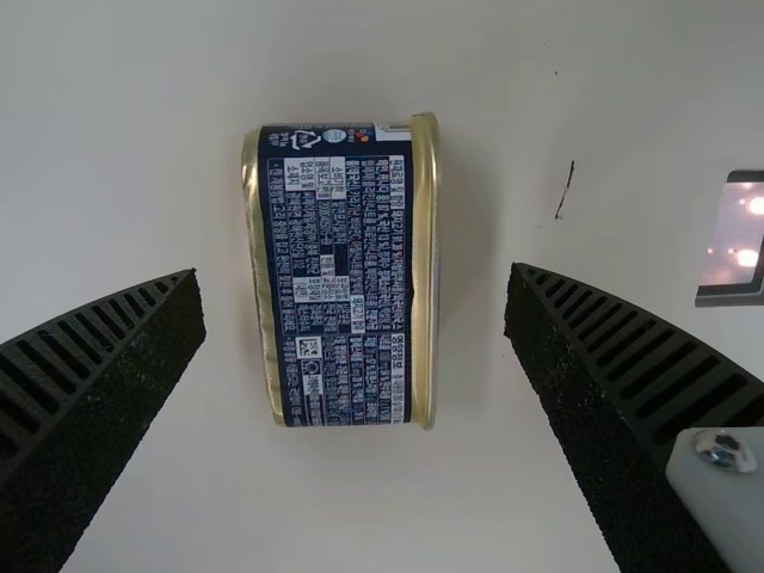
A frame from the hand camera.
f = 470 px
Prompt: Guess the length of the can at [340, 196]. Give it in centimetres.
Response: 8.9 centimetres

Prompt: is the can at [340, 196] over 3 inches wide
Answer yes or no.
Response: No

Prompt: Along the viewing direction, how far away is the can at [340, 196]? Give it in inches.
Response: 4.8 inches

